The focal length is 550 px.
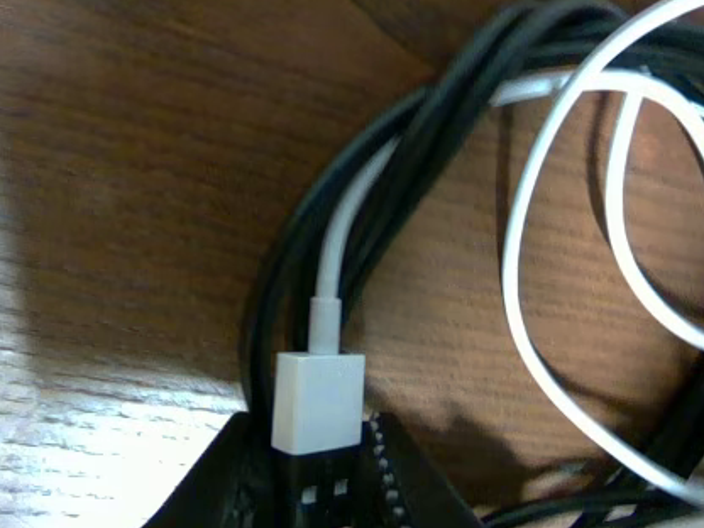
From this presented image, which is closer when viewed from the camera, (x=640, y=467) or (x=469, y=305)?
(x=469, y=305)

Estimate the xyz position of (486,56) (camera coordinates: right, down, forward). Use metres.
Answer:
(0.024, -0.037, 0.098)

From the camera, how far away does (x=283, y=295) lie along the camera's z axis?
0.326 feet

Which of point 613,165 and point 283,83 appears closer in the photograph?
point 283,83

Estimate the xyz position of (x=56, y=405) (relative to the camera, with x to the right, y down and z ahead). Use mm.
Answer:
(-53, 26, 96)

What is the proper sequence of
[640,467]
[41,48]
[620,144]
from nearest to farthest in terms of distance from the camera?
[41,48]
[620,144]
[640,467]

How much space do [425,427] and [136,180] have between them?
0.080m

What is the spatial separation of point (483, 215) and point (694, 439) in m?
0.088

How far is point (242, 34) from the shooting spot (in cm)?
8.8

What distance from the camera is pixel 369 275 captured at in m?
0.103

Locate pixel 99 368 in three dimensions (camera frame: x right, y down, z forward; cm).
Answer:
(-4.6, 1.9, 9.7)

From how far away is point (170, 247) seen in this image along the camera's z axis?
94 millimetres

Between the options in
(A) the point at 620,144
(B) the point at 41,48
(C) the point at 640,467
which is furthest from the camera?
(C) the point at 640,467

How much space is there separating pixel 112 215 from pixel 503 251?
0.076 meters

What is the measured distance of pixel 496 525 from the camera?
13.5cm

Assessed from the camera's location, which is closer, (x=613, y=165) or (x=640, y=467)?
(x=613, y=165)

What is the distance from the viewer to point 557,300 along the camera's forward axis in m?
0.125

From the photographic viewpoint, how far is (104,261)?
9.2cm

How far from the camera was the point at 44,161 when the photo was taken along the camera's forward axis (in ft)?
0.276

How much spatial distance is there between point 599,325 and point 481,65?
0.069 metres

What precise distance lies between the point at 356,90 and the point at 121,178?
0.043 metres

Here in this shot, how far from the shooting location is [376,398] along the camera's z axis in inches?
4.62

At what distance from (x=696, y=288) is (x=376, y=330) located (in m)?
0.082
